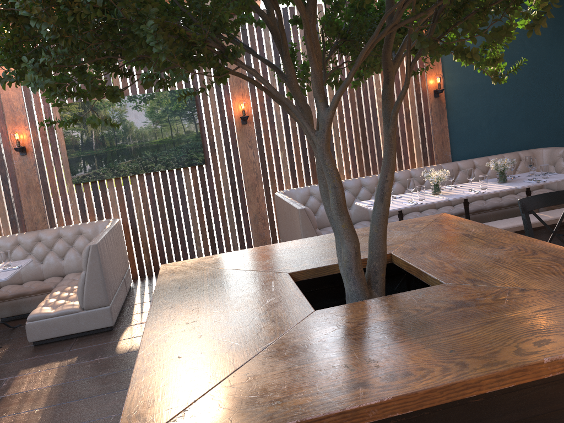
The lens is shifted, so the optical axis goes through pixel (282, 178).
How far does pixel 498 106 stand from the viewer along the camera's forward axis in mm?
7115

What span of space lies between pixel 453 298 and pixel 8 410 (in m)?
3.25

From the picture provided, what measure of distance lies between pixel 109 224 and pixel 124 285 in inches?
27.9

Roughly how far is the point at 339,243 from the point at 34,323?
362cm

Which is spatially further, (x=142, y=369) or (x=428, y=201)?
(x=428, y=201)

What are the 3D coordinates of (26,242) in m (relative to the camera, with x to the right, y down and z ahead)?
(-3.06, 0.76, 5.84)

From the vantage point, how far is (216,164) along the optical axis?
6404 millimetres

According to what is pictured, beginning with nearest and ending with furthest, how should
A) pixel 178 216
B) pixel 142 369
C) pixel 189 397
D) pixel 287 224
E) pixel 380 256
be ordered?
pixel 189 397 → pixel 142 369 → pixel 380 256 → pixel 287 224 → pixel 178 216

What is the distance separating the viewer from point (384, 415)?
3.82 feet

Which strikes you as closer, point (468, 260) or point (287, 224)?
point (468, 260)

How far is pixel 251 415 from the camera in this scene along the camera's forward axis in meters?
1.18

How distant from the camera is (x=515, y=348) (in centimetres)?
131

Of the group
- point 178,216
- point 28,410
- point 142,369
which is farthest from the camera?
point 178,216

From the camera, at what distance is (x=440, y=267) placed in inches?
80.7

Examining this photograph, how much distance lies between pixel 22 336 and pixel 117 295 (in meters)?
0.98

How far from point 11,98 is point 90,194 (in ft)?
4.83

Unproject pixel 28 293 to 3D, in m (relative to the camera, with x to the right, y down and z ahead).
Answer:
(-2.79, 1.27, 5.37)

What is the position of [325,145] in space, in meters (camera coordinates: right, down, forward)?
(0.17, -0.13, 1.88)

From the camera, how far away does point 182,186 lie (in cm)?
635

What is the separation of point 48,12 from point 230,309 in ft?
4.06

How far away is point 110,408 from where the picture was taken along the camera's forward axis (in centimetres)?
323

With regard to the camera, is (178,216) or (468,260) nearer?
(468,260)

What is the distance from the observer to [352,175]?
266 inches
